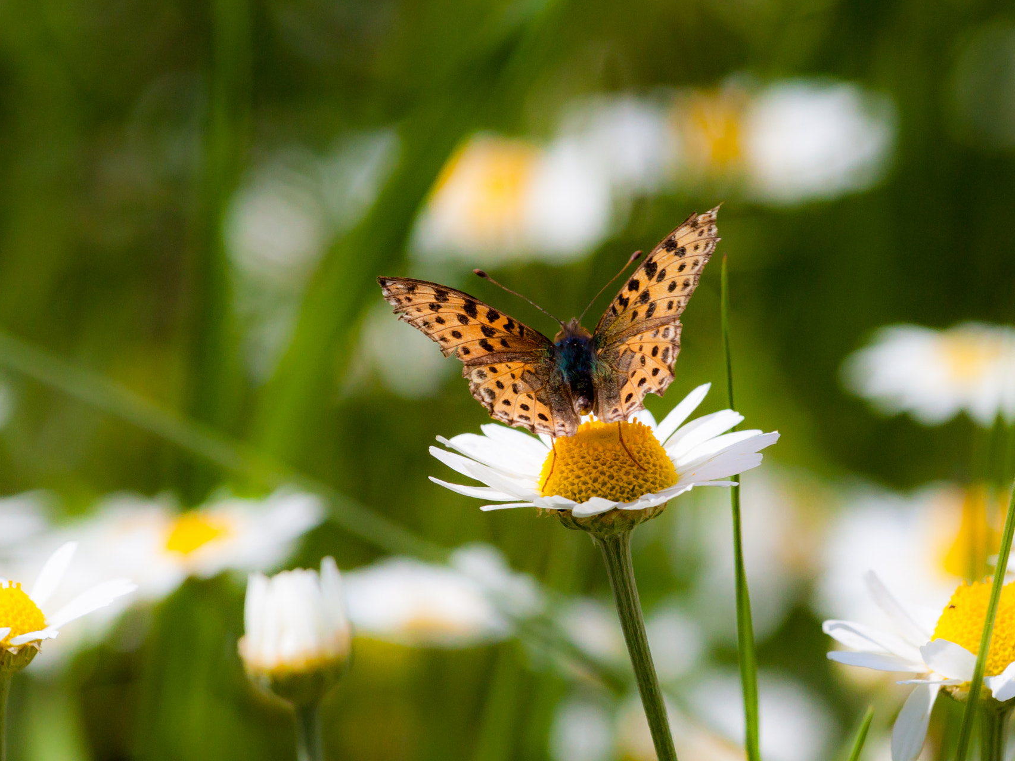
distance camera to the yellow pollen disc near (606, 463): 16.5 cm
farther object (point (661, 347) | point (968, 622)): point (661, 347)
the daisy near (606, 462) distance to camera: 16.5 cm
measured distance the daisy near (606, 462) to point (655, 372): 2.4 cm
